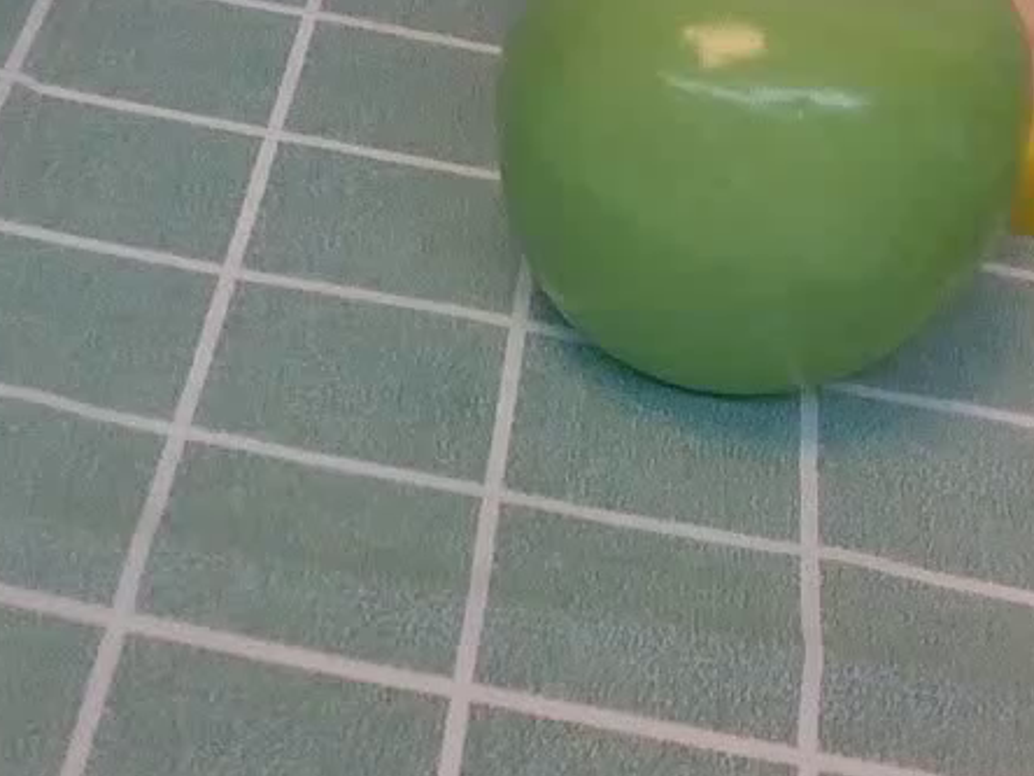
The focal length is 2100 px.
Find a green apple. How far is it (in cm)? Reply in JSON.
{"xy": [762, 66], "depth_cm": 29.4}
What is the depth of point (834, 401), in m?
0.345
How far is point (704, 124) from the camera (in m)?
0.297
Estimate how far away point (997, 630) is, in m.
0.311
